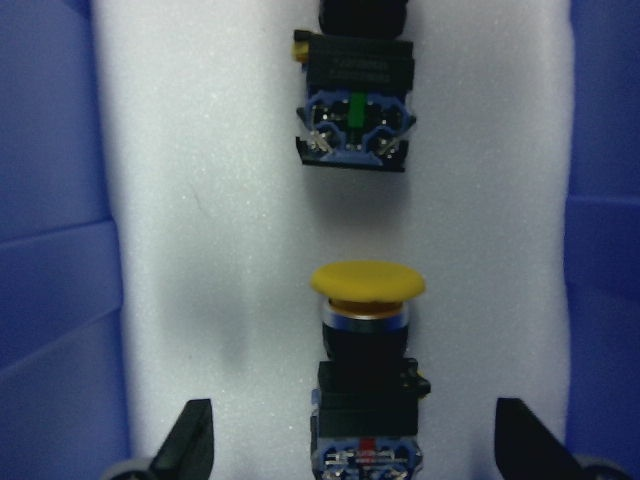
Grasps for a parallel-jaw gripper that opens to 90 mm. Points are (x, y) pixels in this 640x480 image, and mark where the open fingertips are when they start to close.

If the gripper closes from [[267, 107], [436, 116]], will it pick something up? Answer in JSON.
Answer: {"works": true}

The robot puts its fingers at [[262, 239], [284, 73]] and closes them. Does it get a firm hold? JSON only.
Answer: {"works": false, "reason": "finger_hits_object"}

